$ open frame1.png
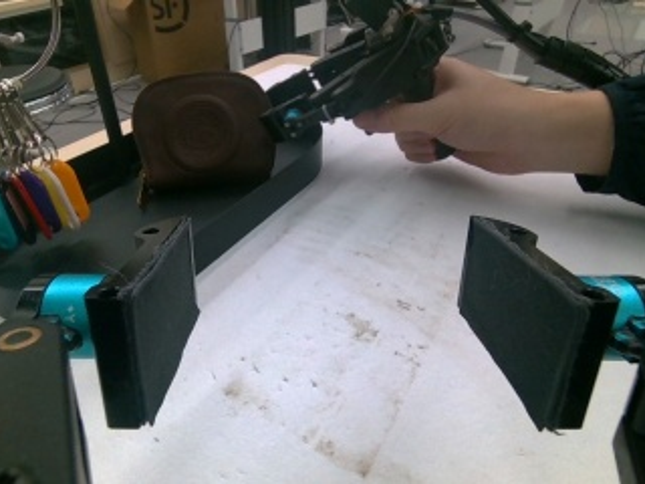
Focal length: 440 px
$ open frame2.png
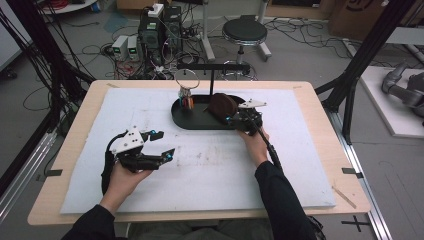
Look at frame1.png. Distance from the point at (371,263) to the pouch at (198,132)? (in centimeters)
15.8 cm.
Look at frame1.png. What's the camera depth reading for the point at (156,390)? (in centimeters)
8.1 cm.
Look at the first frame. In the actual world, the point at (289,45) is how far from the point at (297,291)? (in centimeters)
129.5 cm.
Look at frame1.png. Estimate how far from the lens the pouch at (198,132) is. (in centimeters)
31.7 cm.
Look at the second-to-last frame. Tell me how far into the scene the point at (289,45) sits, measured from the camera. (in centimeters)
137.7 cm.
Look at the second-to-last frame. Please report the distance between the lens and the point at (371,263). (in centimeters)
28.5 cm.
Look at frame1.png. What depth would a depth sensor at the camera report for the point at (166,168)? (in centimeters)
32.7 cm.
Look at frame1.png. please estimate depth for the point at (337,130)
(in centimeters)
45.2 cm.
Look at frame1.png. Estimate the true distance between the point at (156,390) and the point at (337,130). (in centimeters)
40.1 cm.
